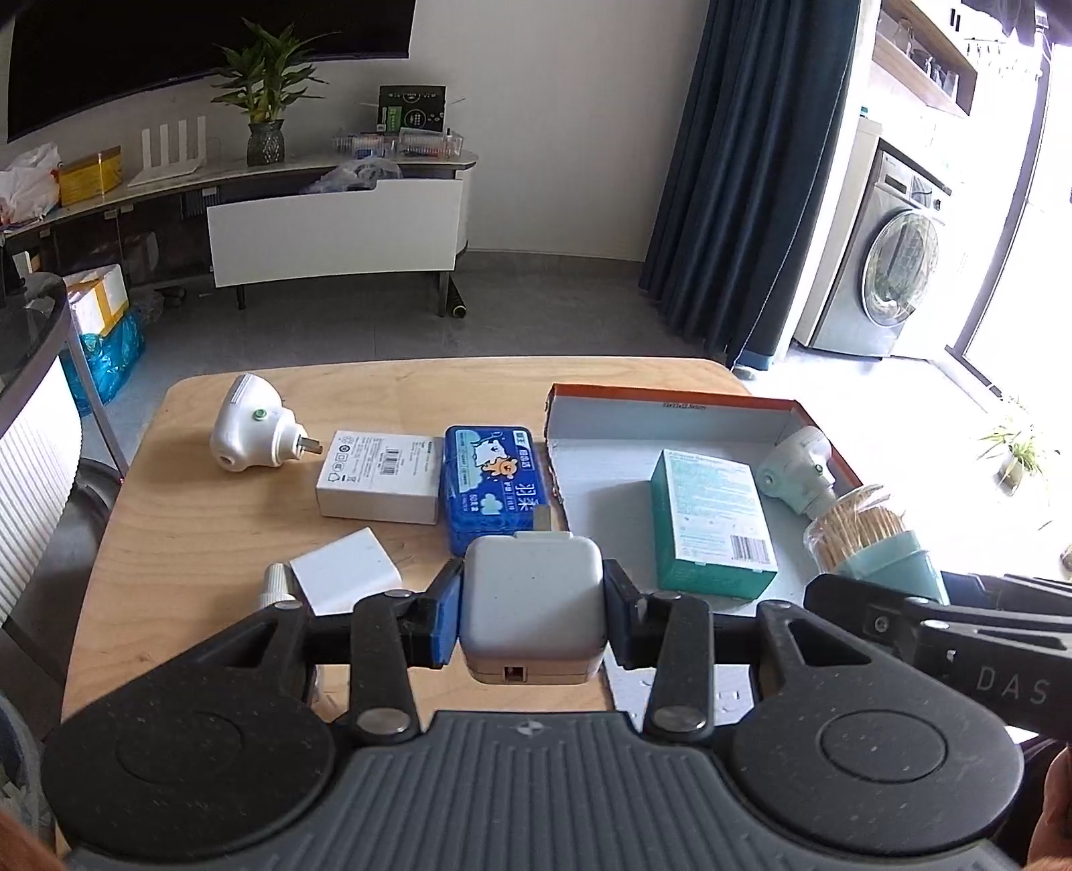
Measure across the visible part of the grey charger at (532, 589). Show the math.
True size ≈ 4.2 cm
Edge pixels: (532, 530), (532, 685)
Size in pixels = 685 − 530 = 155 px
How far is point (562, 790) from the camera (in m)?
0.049
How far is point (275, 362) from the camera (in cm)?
108.3
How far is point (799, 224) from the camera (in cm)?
106.3
